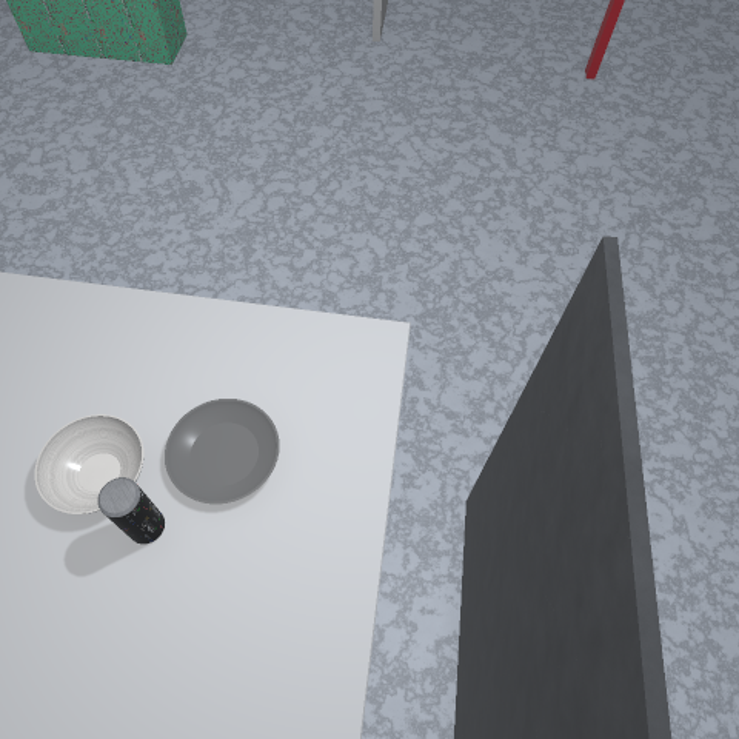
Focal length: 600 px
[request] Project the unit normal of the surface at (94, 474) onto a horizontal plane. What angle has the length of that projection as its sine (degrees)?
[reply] ~0 deg
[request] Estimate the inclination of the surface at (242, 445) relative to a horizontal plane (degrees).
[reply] ~0 deg
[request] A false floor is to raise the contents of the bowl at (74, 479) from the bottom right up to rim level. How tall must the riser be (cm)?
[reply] ~4 centimeters
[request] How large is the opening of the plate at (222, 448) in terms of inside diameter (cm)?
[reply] ~17 centimeters
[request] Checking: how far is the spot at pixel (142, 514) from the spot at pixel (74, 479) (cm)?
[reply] ~19 centimeters
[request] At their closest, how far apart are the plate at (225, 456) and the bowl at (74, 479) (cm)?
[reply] ~3 centimeters
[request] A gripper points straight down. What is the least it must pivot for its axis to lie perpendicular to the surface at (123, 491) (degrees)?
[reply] ~0 deg
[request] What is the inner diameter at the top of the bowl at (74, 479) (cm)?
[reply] ~15 centimeters
